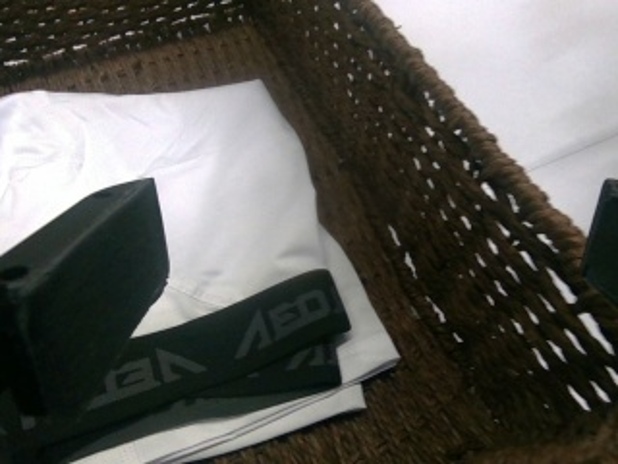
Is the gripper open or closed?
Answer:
It is open.
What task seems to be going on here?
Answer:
The gripper seems to be placing a folded garment into a basket or picking it up from there.
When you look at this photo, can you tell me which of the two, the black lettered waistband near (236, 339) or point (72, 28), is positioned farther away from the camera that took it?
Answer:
point (72, 28)
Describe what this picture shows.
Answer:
A folded white garment with a black, grey-lettered band lies in a brown woven basket on a white surface, with dark gripper fingers at the left and right edges.
